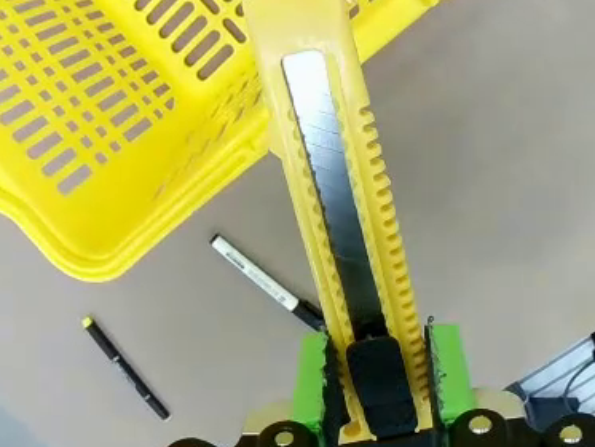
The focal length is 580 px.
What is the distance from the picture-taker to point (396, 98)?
0.396 metres

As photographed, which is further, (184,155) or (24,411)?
(24,411)

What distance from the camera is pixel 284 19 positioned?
0.365 feet

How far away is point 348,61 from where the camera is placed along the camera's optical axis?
0.372 feet

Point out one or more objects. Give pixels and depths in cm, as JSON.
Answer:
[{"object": "utility knife", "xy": [318, 178], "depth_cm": 12.3}]

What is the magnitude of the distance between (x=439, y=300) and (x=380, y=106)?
0.557ft

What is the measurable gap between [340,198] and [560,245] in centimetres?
36.1

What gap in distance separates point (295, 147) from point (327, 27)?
0.086 ft

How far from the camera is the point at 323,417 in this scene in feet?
0.376

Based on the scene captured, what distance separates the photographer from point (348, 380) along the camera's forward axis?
141 mm

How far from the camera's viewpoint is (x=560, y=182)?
40.3 centimetres

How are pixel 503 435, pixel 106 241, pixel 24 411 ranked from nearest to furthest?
pixel 503 435, pixel 106 241, pixel 24 411

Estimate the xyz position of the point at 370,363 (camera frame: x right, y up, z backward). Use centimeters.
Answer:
(1.7, -3.4, -13.7)

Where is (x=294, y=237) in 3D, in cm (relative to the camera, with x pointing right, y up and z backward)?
(-0.3, -1.1, -45.5)

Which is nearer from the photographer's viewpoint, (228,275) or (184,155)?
(184,155)

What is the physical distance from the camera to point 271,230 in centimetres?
45.6

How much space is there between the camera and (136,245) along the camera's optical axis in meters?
0.257

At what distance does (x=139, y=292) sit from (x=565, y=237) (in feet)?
1.198
